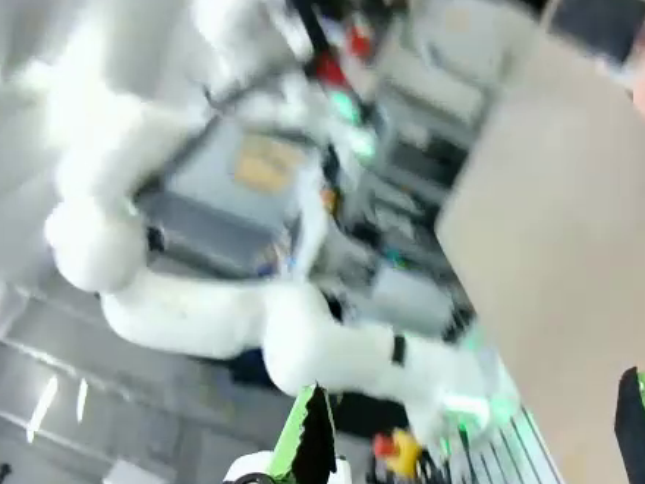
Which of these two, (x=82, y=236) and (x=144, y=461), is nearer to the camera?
(x=82, y=236)

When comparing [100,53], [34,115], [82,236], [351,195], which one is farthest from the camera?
[100,53]

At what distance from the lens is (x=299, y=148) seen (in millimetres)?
2972

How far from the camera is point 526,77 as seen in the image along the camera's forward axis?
798 mm

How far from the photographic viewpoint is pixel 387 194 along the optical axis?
228.7cm

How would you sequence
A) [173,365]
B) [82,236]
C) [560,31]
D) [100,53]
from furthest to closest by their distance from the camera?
[173,365] → [100,53] → [82,236] → [560,31]

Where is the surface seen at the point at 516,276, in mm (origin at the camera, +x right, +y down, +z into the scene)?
(248, 45, 655)

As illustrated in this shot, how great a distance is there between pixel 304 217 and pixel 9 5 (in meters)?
1.88

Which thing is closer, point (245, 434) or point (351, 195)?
point (351, 195)

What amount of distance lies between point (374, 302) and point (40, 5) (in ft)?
7.76

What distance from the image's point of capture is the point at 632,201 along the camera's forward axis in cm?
48.6

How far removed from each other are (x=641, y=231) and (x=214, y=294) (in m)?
0.59

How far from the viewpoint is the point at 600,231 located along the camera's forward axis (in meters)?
0.52

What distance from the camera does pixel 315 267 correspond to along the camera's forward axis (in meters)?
2.48

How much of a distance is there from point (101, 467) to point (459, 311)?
2176 mm

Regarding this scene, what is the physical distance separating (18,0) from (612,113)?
2735 mm

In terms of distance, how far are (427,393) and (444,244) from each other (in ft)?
0.84

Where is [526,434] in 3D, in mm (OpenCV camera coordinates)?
(294, 284, 708)

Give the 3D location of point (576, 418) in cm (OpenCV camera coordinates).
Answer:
(24.4, 17.3, 46.0)

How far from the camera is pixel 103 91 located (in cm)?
383.0

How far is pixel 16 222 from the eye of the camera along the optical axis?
3148mm

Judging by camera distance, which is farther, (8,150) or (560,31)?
(8,150)

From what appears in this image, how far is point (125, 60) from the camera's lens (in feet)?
12.92
